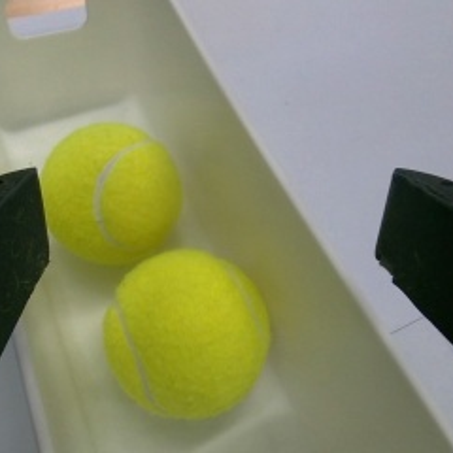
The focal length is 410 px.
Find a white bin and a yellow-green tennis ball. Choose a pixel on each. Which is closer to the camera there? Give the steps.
White bin: pixel (112, 70), depth ≈ 25.1 cm
Yellow-green tennis ball: pixel (185, 319), depth ≈ 15.7 cm
Comparison: 15.7 < 25.1
Closer to the camera: yellow-green tennis ball
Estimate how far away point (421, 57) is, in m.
0.327
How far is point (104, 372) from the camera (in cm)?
19.3
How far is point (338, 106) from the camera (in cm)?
29.3
